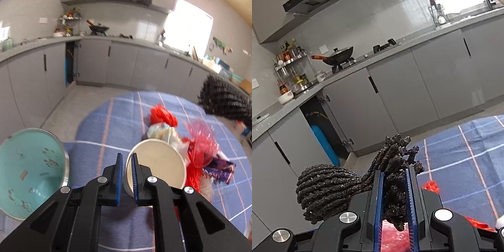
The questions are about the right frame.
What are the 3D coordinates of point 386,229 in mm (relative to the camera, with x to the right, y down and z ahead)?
(7, 106, 206)

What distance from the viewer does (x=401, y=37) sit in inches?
82.14

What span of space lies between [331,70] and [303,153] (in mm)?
960

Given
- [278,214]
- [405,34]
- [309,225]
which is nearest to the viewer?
[278,214]

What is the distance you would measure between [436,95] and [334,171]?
66.61 inches

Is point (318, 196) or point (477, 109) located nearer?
point (318, 196)

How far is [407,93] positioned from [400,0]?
102.2 cm

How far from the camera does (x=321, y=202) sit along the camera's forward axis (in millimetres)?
131

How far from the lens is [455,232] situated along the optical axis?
0.068 metres

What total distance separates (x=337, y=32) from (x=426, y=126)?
4.385ft

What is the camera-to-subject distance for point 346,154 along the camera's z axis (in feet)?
6.759

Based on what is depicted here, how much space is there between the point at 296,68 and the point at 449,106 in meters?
1.705

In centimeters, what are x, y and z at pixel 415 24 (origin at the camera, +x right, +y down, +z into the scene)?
(37.3, -102.6, 202.2)

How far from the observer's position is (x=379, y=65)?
1695mm

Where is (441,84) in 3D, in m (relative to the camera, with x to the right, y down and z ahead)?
(0.510, -0.333, 1.689)

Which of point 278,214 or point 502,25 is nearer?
point 278,214

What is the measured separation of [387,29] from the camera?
2075 mm

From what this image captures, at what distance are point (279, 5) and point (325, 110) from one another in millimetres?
1189

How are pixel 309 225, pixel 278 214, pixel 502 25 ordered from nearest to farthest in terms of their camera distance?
1. pixel 278 214
2. pixel 309 225
3. pixel 502 25

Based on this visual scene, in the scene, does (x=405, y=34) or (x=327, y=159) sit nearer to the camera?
(x=327, y=159)

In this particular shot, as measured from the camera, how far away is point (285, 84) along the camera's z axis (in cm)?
213.8

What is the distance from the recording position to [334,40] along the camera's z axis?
7.147ft

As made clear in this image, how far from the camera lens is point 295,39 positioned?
222.2 cm
